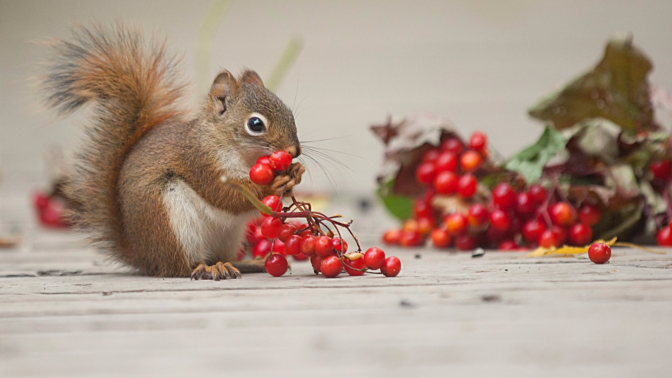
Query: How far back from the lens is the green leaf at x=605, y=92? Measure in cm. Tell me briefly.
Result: Depth: 53.0 cm.
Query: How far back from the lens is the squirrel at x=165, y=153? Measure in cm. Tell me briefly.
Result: Depth: 42.6 cm.
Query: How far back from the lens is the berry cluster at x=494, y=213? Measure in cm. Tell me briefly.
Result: Depth: 49.1 cm.
